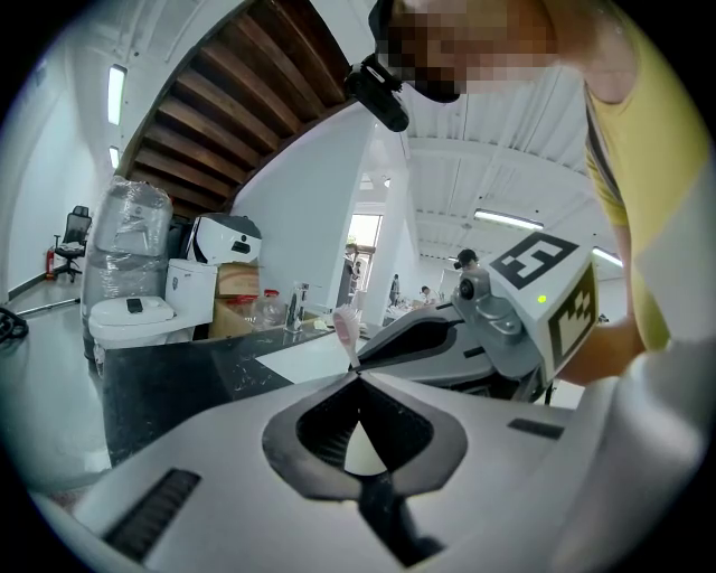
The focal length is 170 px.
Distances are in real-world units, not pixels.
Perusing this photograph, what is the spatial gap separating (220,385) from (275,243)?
1.484 meters

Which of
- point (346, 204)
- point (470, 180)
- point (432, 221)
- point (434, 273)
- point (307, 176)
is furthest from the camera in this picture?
point (434, 273)

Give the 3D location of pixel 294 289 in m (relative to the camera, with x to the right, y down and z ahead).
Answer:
(-0.207, 0.008, 0.542)

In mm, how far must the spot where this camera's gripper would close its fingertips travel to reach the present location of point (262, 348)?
380

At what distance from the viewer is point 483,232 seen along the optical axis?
2984 mm

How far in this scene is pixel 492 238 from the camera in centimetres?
316.0

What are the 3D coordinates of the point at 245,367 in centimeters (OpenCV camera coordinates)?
(-22.3, 16.2, 28.3)

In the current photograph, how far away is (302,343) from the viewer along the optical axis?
1.601 feet

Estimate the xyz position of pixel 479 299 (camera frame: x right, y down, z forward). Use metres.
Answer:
(0.100, 0.010, 0.119)

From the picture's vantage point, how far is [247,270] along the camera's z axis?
3.520 feet

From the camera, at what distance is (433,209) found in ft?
10.644

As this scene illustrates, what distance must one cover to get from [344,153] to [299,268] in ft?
3.624

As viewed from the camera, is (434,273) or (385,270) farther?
(434,273)

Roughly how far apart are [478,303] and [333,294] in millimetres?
1255

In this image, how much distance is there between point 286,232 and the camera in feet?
4.689

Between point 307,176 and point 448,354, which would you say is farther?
point 307,176

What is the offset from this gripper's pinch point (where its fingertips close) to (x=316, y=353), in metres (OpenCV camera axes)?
(-0.124, 0.135, 0.343)

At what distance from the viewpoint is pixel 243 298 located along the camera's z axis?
1.015m

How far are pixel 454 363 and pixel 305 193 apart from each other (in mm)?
1666

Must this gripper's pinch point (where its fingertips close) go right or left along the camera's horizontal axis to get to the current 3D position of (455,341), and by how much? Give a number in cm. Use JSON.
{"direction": "right", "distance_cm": 6.8}

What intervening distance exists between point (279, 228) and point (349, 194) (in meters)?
0.745

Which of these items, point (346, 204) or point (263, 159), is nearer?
point (346, 204)

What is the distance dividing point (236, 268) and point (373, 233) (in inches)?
147.89

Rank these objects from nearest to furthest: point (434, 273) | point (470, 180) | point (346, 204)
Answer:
point (346, 204) → point (470, 180) → point (434, 273)

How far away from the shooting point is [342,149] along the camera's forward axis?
50.77 inches

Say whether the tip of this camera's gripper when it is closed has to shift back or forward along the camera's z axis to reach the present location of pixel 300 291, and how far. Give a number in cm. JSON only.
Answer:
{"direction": "forward", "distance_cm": 42.3}

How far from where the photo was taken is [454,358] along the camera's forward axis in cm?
10.3
